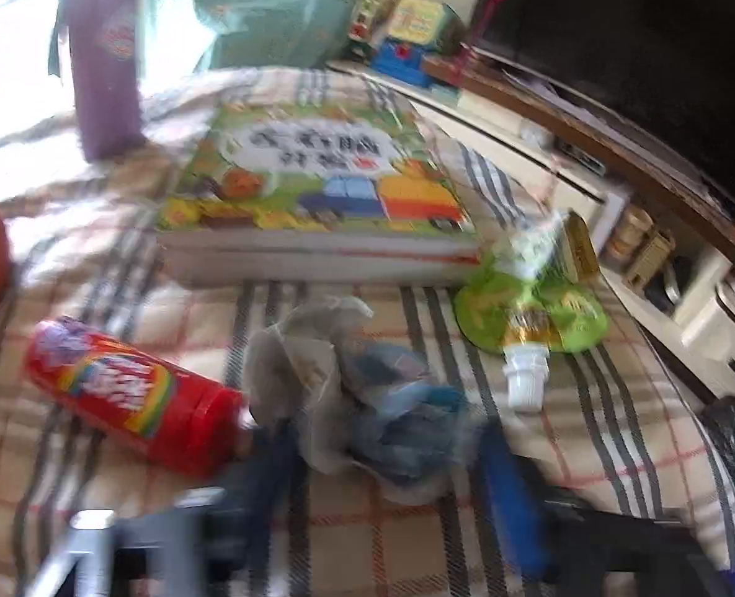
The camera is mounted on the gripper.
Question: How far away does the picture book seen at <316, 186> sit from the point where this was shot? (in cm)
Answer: around 19.7 cm

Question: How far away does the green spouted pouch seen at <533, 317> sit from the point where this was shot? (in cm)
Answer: around 16.2 cm

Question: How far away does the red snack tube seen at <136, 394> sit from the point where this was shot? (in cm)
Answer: around 10.3 cm

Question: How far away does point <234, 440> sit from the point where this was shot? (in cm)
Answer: around 11.9 cm

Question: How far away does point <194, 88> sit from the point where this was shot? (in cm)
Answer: around 34.3 cm

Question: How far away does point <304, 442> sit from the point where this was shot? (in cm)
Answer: around 10.0 cm

